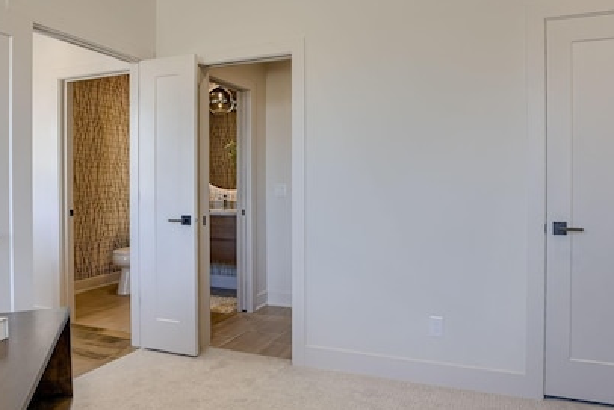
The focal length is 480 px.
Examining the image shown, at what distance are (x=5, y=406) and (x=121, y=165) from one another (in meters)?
5.35

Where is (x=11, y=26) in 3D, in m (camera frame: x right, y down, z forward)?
(-1.52, -0.92, 2.43)

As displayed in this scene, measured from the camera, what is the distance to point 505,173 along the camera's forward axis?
2.70 meters

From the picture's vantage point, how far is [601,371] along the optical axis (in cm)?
258

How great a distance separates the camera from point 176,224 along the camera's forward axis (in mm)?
3346

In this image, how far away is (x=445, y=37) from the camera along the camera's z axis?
9.18 ft

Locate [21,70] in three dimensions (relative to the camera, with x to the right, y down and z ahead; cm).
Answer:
(-150, -70, 248)

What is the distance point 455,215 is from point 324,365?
1255 mm

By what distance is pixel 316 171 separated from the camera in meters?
3.10

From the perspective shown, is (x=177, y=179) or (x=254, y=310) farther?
(x=254, y=310)

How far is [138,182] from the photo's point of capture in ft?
11.4

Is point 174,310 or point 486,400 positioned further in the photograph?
point 174,310

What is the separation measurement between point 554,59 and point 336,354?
2.12 meters

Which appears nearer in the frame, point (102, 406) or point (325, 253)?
point (102, 406)

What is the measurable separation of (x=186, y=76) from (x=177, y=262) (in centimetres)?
129

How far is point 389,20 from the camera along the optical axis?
9.57 ft

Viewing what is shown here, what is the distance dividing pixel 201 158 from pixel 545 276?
2292 mm

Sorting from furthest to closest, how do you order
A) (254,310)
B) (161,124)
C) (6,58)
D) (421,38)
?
(254,310), (161,124), (421,38), (6,58)

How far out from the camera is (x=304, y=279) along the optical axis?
10.3 ft

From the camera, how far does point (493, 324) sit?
2734 mm

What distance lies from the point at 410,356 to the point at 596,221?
49.7 inches

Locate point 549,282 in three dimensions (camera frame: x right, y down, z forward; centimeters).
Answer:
(131, 42, 264)

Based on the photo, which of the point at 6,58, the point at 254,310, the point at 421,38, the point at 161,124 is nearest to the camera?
the point at 6,58
